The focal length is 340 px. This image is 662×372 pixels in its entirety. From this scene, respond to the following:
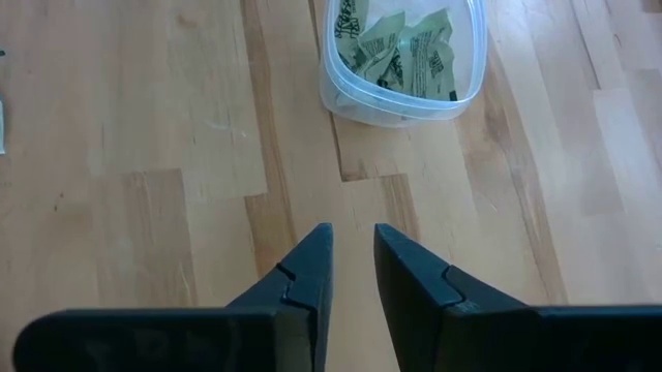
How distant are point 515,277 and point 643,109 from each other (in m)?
0.195

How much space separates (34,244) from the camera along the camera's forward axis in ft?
0.516

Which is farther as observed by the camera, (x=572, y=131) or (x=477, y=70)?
(x=572, y=131)

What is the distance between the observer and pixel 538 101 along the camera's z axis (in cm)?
25.1

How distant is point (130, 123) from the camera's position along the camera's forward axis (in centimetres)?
17.8

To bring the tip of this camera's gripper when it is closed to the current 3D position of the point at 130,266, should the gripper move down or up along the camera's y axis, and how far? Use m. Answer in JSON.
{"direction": "down", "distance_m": 0.022}

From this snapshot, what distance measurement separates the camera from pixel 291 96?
0.203m

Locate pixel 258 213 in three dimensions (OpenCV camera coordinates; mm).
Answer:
(-40, 16, 186)

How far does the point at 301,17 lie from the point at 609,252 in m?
0.272

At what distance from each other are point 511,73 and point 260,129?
0.625 ft

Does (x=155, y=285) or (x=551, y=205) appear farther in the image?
(x=551, y=205)

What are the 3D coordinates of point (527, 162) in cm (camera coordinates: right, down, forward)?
(14.0, -1.5, 23.8)

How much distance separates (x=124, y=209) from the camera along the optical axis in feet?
0.556

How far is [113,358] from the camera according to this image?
36 mm

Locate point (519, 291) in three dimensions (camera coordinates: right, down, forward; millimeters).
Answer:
(123, 70, 217)

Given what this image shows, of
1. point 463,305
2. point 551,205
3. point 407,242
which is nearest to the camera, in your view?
point 463,305

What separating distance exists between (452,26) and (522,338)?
0.177 meters

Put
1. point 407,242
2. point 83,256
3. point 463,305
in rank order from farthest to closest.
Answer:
1. point 83,256
2. point 407,242
3. point 463,305

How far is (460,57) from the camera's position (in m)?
0.175

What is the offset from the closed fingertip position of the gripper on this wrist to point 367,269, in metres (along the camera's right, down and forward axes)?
(0.011, 0.031, 0.087)

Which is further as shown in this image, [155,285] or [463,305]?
[155,285]

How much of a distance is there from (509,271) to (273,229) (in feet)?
0.507

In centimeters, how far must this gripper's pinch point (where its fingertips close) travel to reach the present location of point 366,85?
7.8

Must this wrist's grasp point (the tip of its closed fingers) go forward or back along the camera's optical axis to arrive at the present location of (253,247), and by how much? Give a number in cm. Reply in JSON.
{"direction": "forward", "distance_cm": 7.3}

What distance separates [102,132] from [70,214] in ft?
0.143

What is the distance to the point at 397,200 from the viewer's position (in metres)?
0.208

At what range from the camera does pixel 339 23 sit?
0.174 metres
